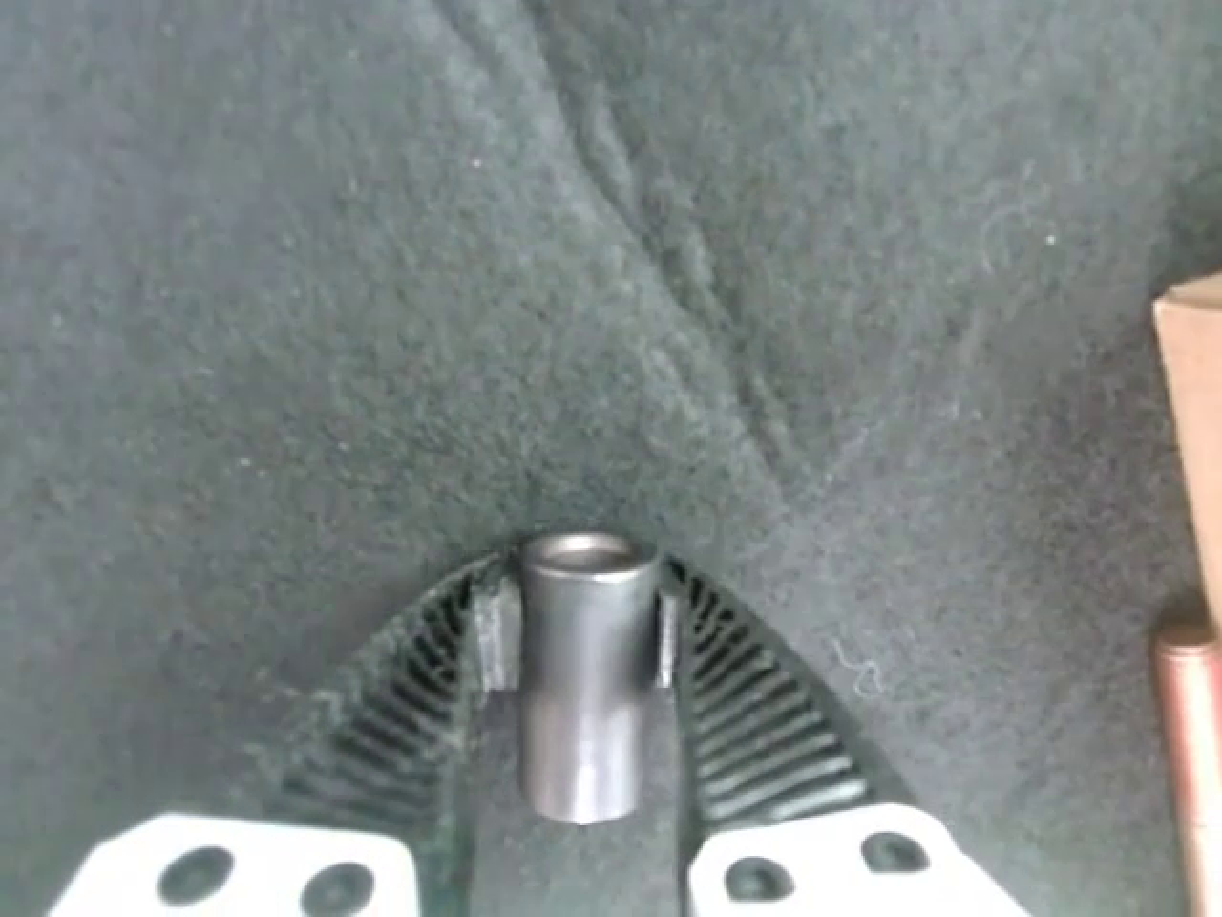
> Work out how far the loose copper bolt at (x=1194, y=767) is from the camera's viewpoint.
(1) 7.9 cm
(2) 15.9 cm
2
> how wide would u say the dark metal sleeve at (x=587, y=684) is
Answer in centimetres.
2.0 cm.
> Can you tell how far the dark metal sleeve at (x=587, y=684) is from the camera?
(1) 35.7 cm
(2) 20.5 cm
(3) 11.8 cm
3
